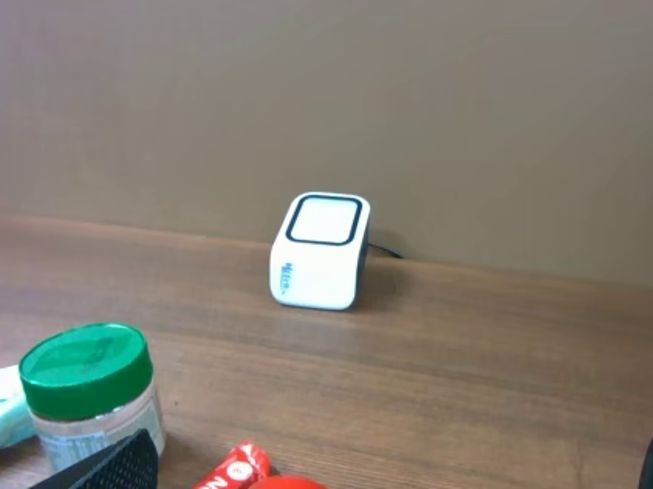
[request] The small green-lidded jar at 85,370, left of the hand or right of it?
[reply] Left.
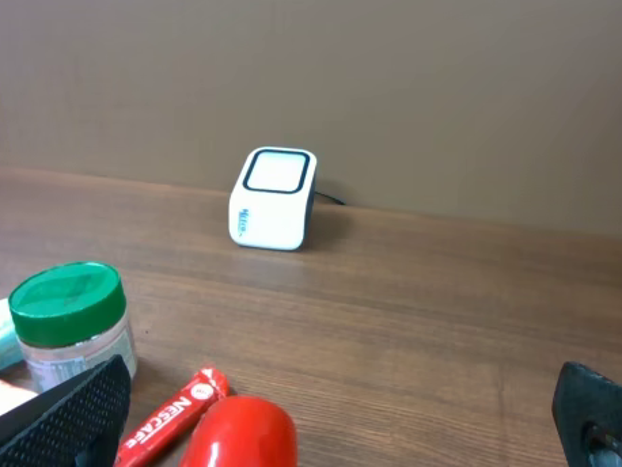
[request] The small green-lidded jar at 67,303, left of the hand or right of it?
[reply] Left.
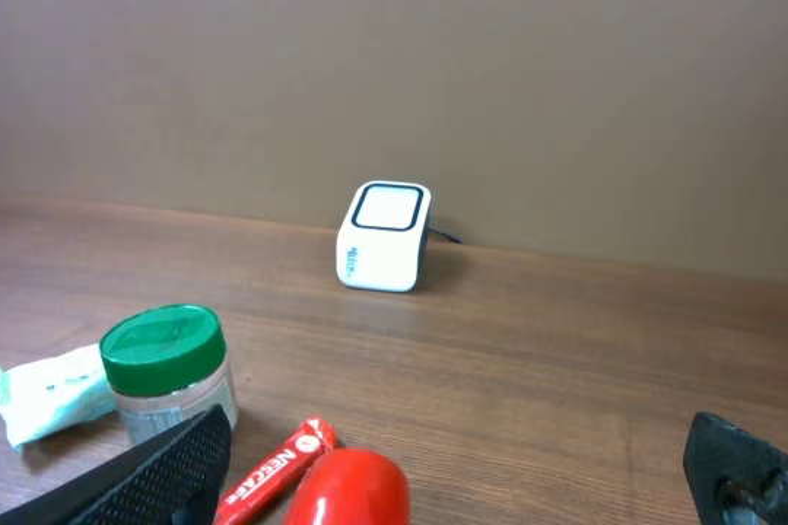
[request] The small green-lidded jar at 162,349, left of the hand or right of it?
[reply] Left.
